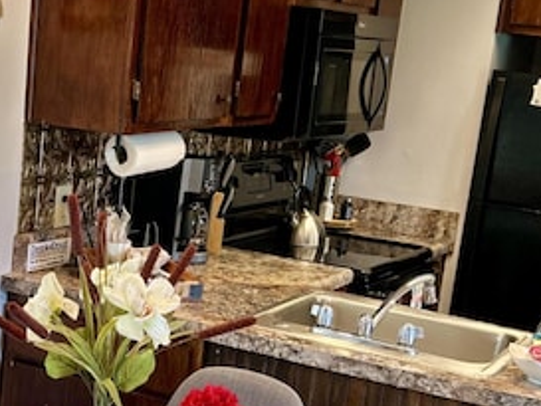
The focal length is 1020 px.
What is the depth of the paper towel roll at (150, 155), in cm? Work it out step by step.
Edges: (104, 159), (186, 148)
Physical size: about 24.3 cm
Size in the image = sqrt((186 - 104)^2 + (159 - 148)^2) = 83 px
Distance = focal length * physical size / size in the image = 1020 * 24.3 / 83 = 298.6 cm
